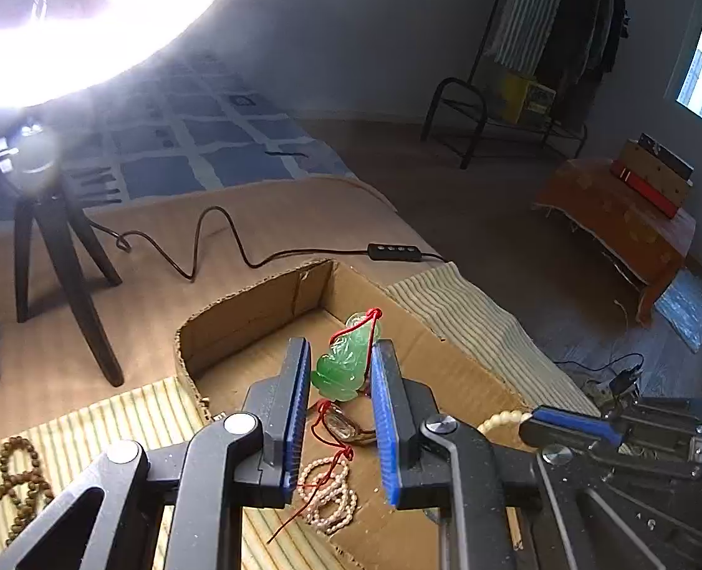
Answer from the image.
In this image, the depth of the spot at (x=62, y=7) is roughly 11.9 centimetres.
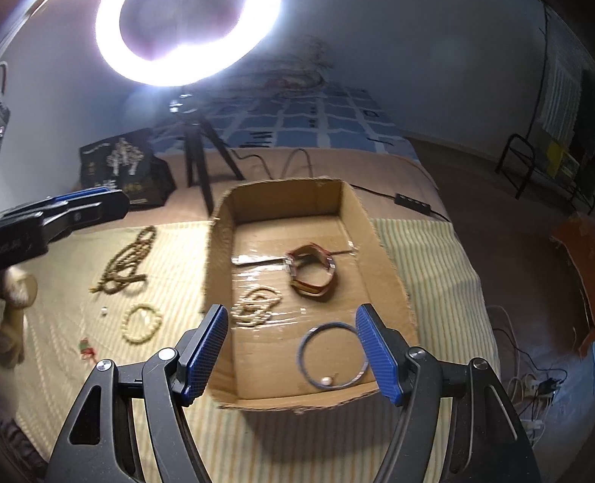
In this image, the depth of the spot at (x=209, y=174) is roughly 45.2 centimetres.
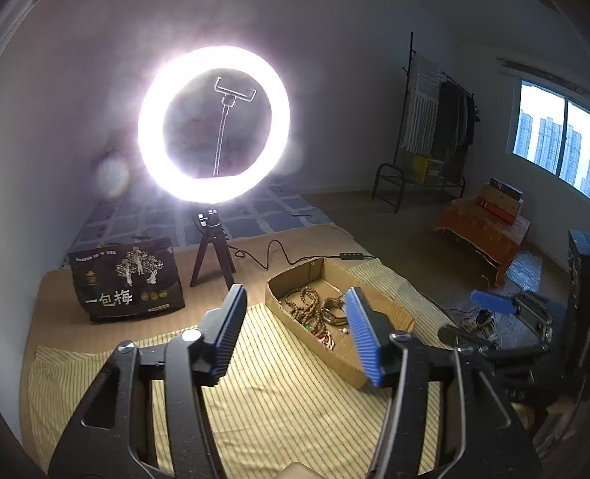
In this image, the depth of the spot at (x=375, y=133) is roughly 199.4 centimetres.
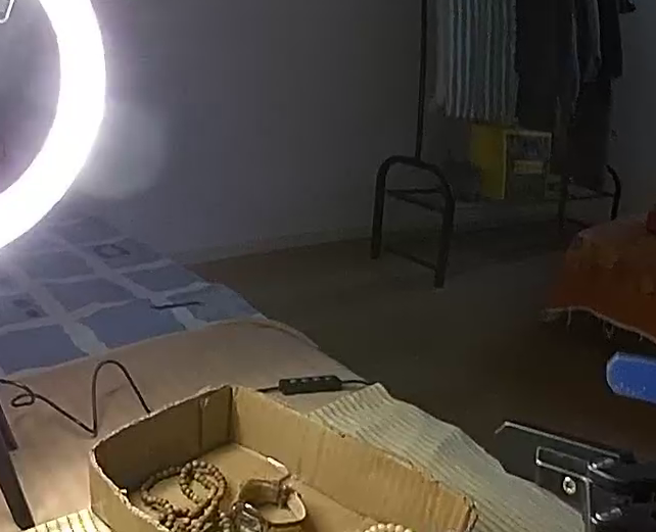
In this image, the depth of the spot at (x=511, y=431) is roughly 20.1 centimetres.
